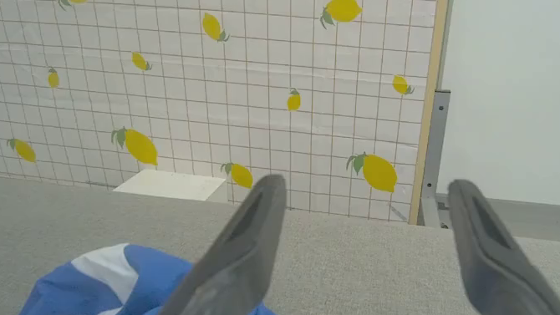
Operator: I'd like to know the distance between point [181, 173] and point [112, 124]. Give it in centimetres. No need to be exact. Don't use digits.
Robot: Twenty centimetres
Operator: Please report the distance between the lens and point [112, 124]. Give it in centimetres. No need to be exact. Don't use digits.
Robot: One hundred eight centimetres
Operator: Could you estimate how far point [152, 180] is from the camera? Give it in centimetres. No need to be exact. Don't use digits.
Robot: One hundred five centimetres
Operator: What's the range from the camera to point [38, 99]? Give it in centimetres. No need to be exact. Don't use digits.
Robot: One hundred twelve centimetres
